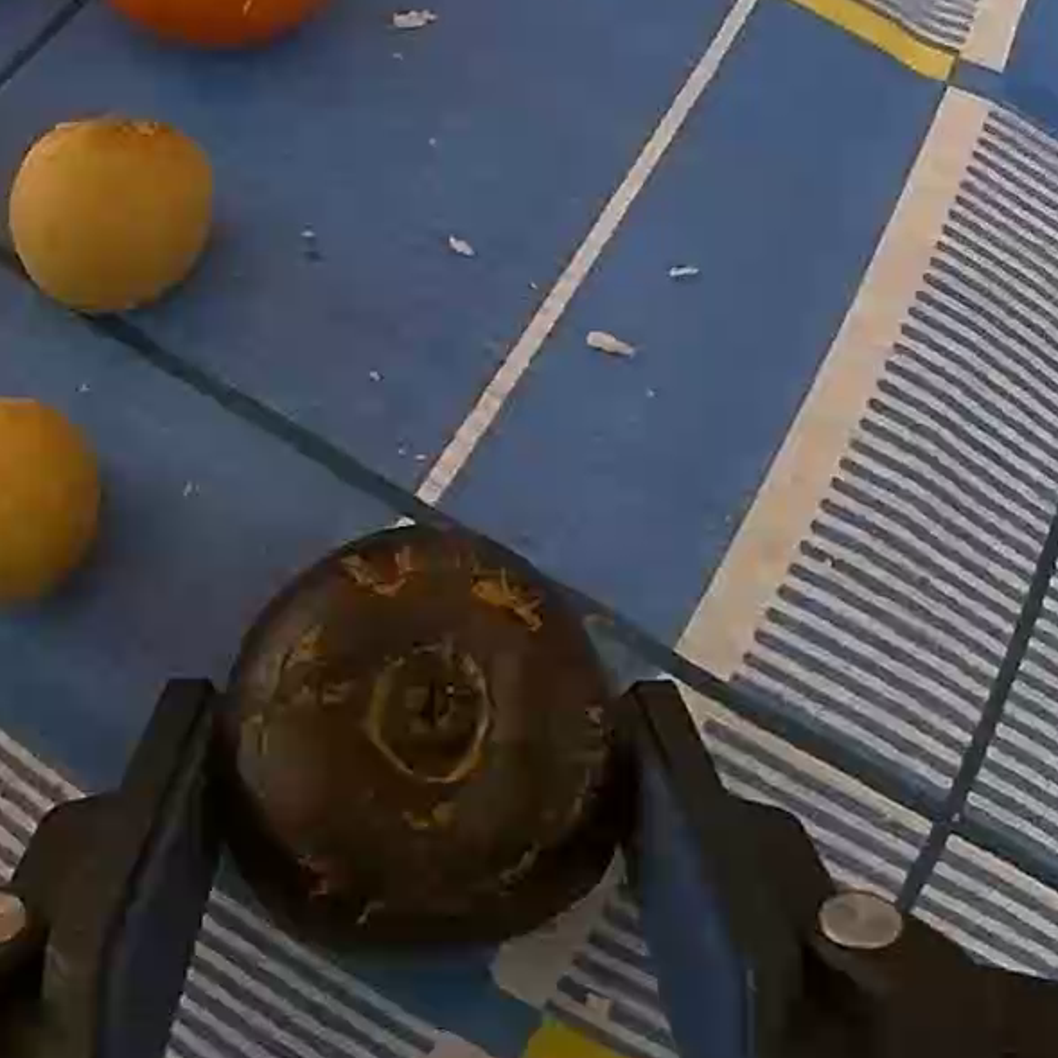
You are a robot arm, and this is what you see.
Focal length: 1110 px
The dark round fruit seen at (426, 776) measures 38 millimeters across.
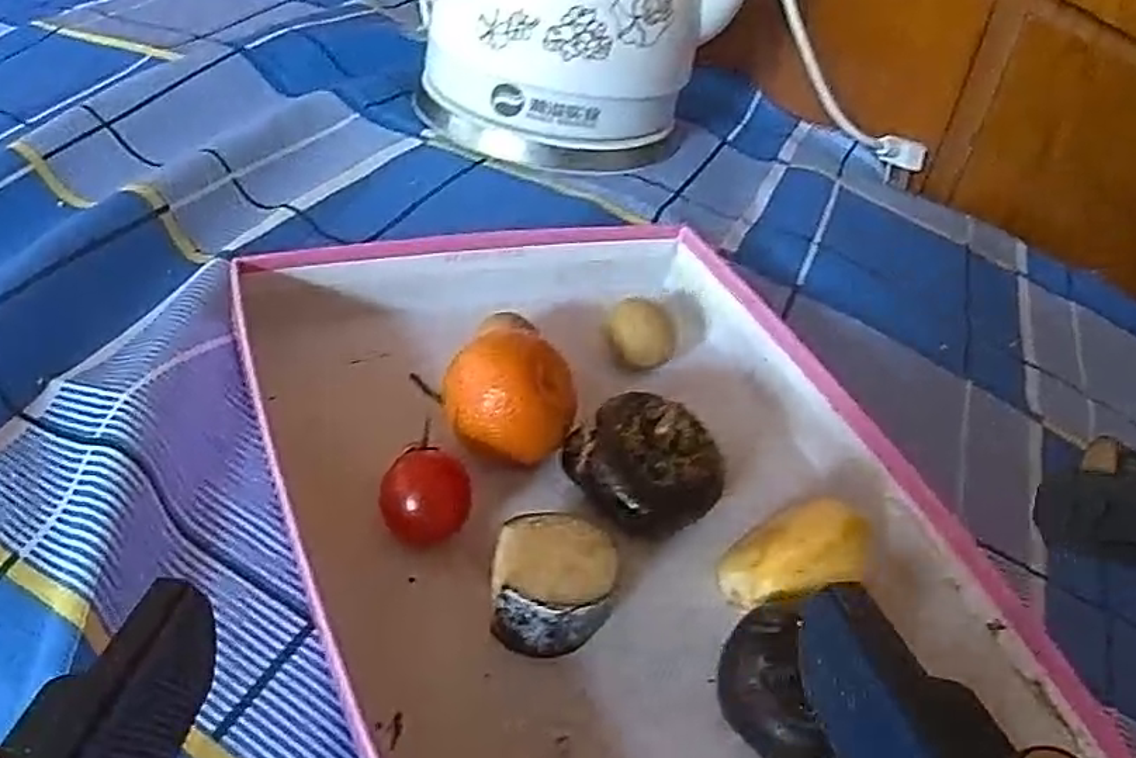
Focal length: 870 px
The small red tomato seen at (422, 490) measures 27 millimeters across.
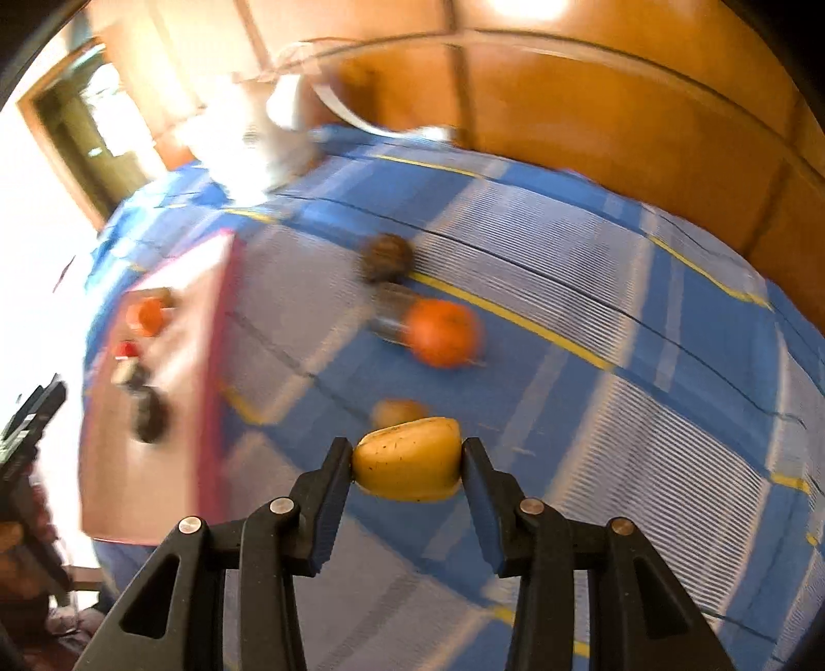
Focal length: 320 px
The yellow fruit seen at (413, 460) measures 38 millimeters across.
